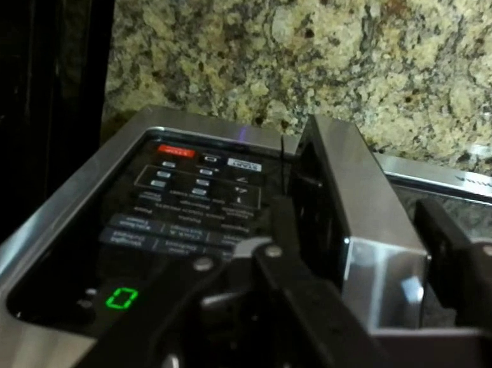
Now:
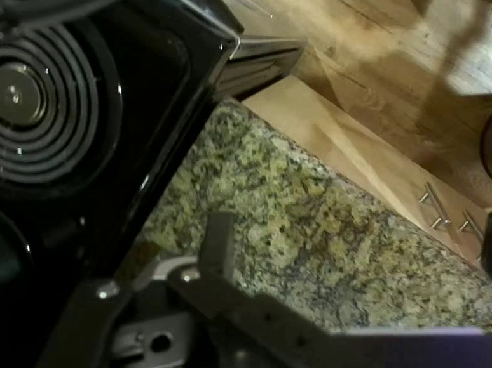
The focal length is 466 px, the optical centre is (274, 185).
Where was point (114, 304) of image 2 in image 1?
on the gripper
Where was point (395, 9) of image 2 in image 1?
out of view
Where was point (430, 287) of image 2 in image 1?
out of view
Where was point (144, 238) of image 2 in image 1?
[114, 109]
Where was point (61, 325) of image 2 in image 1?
on the gripper
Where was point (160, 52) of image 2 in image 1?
out of view
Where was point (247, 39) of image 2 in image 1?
out of view
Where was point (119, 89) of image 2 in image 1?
out of view
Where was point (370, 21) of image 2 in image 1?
out of view
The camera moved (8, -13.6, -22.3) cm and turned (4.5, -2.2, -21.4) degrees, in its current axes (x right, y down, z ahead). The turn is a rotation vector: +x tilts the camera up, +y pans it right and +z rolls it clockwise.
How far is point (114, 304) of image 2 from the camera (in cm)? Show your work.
Same point in image 1: it moves with the camera, so can't triangulate
Depth ≈ 10.1 cm
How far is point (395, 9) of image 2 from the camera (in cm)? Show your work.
Same point in image 1: out of view, so can't triangulate
Depth ≈ 124.9 cm
